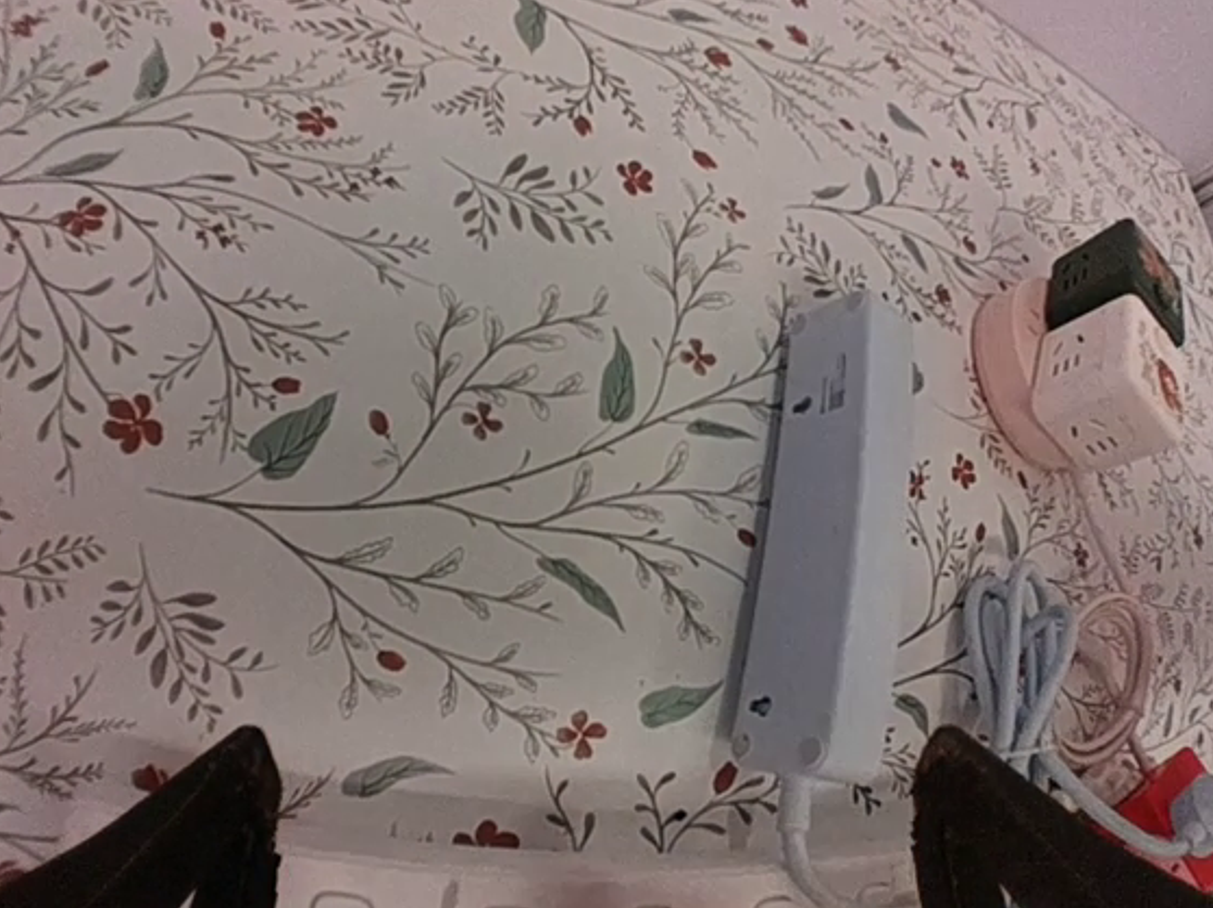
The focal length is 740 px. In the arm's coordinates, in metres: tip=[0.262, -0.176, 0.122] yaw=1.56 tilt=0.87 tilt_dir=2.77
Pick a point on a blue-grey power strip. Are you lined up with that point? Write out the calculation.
Blue-grey power strip: at (831, 522)
Spot straight below the gripper: (433, 721)
Error right in the picture: about 0.114 m
Error up in the picture: about 0.061 m
Picture right, in the arm's axes = (cos(yaw), sin(yaw)) = (cos(1.56), sin(1.56)) = (0.011, 1.000)
Picture up, in the arm's axes = (-sin(yaw), cos(yaw)) = (-1.000, 0.011)
Move = error right * picture right + error up * picture up = 0.114 * (0.011, 1.000) + 0.061 * (-1.000, 0.011) = (-0.060, 0.115) m
Target = tip + move = (0.262, -0.176) + (-0.060, 0.115) = (0.202, -0.061) m
Length of the move = sqrt((-0.060)^2 + 0.115^2) = 0.130 m
Lined up (within 0.02 m)? 0.130 >= 0.02, so no
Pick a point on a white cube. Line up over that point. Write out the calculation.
White cube: at (1109, 374)
Spot straight below the gripper: (433, 721)
Error right in the picture: about 0.251 m
Error up in the picture: about 0.122 m
Picture right, in the arm's axes = (cos(yaw), sin(yaw)) = (cos(1.56), sin(1.56)) = (0.011, 1.000)
Picture up, in the arm's axes = (-sin(yaw), cos(yaw)) = (-1.000, 0.011)
Move = error right * picture right + error up * picture up = 0.251 * (0.011, 1.000) + 0.122 * (-1.000, 0.011) = (-0.119, 0.252) m
Target = tip + move = (0.262, -0.176) + (-0.119, 0.252) = (0.143, 0.076) m
Length of the move = sqrt((-0.119)^2 + 0.252^2) = 0.279 m
Lined up before the move (within 0.02 m)? 0.279 >= 0.02, so no
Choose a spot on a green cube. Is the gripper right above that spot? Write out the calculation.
Green cube: at (1111, 276)
Spot straight below the gripper: (433, 721)
Error right in the picture: about 0.282 m
Error up in the picture: about 0.178 m
Picture right, in the arm's axes = (cos(yaw), sin(yaw)) = (cos(1.56), sin(1.56)) = (0.011, 1.000)
Picture up, in the arm's axes = (-sin(yaw), cos(yaw)) = (-1.000, 0.011)
Move = error right * picture right + error up * picture up = 0.282 * (0.011, 1.000) + 0.178 * (-1.000, 0.011) = (-0.175, 0.284) m
Target = tip + move = (0.262, -0.176) + (-0.175, 0.284) = (0.087, 0.108) m
Length of the move = sqrt((-0.175)^2 + 0.284^2) = 0.334 m
Lined up (within 0.02 m)? 0.334 >= 0.02, so no
